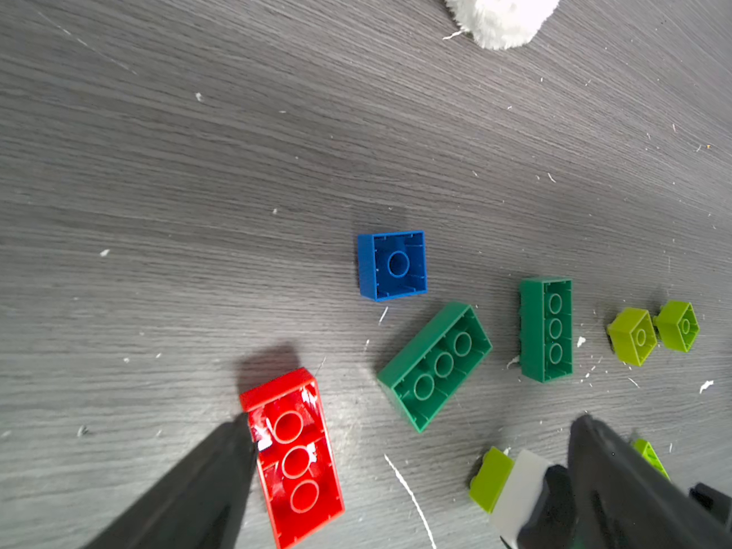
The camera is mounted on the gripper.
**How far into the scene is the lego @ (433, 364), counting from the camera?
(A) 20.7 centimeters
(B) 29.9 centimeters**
A

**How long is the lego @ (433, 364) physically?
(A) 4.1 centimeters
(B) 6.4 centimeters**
B

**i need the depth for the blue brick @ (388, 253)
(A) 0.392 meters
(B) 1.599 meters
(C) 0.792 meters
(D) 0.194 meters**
D

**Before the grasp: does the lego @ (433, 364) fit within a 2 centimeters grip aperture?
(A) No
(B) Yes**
A

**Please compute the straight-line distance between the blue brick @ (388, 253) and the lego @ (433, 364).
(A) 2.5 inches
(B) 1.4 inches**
A

